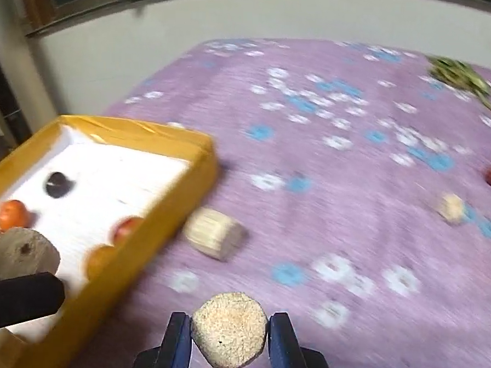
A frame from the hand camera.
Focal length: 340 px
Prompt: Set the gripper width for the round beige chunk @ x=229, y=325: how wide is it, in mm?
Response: Probably around 27 millimetres.

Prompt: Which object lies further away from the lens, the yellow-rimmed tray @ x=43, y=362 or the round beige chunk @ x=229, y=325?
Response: The yellow-rimmed tray sits farther back.

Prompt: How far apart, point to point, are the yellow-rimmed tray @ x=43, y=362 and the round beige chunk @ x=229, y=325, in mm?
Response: Roughly 131 millimetres in a straight line.

